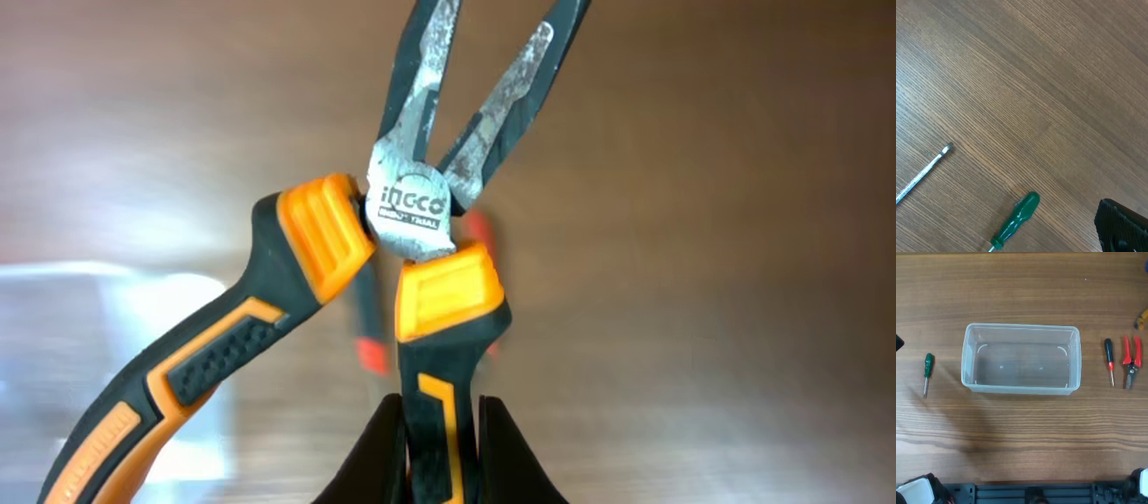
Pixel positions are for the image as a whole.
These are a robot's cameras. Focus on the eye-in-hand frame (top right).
How far am I from the thin metal shaft @ <915, 180>, measured at the fingertips, in mm? A rough figure will do. 172 mm
